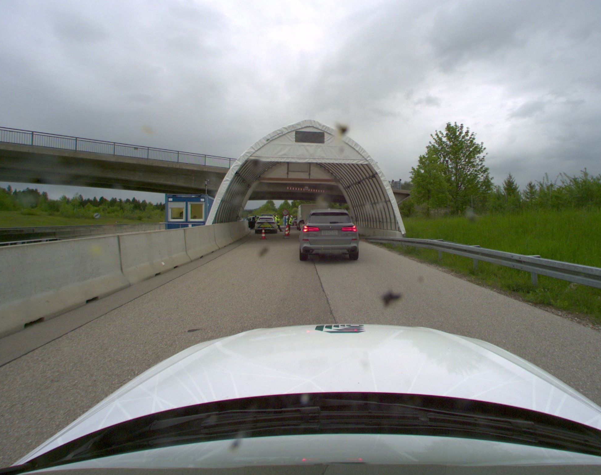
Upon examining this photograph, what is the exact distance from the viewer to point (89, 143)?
87.3 feet

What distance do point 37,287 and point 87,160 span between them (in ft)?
87.8

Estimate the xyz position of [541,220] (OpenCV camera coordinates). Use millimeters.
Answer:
(8243, -540, 9206)

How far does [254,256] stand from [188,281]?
4.26m

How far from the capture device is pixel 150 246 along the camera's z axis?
8.48 m

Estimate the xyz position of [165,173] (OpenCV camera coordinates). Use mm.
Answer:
(-13296, -6409, 31175)

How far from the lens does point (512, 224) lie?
9710mm

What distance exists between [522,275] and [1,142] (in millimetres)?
33234

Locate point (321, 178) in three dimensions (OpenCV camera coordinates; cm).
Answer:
(198, -519, 2609)

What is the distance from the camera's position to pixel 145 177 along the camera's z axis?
99.6 ft

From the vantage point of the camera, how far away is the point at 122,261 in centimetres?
726

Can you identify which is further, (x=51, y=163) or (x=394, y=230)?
(x=51, y=163)

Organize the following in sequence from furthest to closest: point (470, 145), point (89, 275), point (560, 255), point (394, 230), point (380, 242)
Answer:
point (470, 145) > point (394, 230) > point (380, 242) > point (560, 255) > point (89, 275)

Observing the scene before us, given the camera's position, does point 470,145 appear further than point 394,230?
Yes

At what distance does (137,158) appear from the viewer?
3050cm

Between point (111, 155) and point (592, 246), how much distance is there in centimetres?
3199

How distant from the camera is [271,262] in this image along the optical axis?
388 inches

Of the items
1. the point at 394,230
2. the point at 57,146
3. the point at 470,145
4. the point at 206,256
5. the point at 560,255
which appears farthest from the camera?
the point at 470,145

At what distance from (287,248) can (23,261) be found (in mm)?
9554

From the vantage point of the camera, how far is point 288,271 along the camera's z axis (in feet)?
26.9

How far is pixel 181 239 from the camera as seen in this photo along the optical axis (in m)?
10.5

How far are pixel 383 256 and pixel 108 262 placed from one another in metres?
8.09

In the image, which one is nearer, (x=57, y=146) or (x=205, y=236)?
(x=205, y=236)
